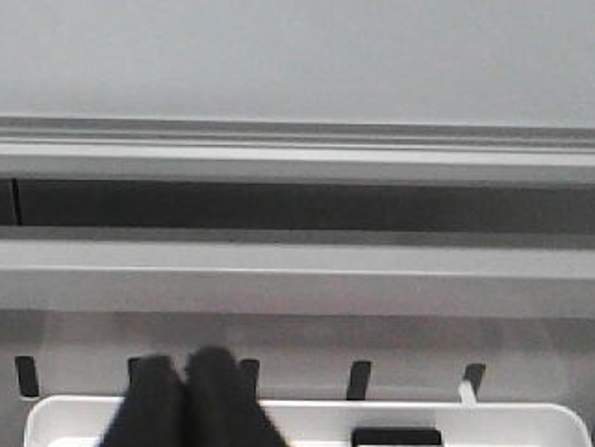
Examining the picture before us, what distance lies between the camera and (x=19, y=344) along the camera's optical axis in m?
0.34

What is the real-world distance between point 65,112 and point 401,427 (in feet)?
0.62

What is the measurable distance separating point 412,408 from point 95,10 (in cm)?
20.5

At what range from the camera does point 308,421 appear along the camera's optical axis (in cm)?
36.9

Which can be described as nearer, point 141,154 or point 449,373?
point 141,154

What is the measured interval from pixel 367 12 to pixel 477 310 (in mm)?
117

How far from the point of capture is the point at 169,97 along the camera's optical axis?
11.18 inches

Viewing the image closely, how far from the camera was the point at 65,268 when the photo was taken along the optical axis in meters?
0.30

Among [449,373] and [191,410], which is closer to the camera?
[191,410]

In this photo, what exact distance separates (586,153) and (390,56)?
0.232 ft

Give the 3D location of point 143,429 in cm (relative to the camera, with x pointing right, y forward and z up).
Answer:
(-1.5, 9.1, -2.1)

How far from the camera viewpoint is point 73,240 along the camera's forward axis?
0.30 m

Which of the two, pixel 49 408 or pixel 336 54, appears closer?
pixel 336 54

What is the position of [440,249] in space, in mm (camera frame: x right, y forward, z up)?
(48, 319, -9)

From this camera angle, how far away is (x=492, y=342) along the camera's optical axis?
0.35 meters

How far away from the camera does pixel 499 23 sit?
0.914ft

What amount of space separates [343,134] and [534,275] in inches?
3.24

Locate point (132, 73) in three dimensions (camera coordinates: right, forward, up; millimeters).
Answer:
(-51, 275, 46)

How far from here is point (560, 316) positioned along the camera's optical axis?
0.33 meters

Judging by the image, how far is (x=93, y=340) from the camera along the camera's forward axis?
33.9 centimetres

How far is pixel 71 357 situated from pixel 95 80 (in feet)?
0.40

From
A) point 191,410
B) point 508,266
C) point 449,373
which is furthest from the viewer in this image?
point 449,373

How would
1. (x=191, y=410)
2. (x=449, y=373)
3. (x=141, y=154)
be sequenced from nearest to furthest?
(x=191, y=410)
(x=141, y=154)
(x=449, y=373)
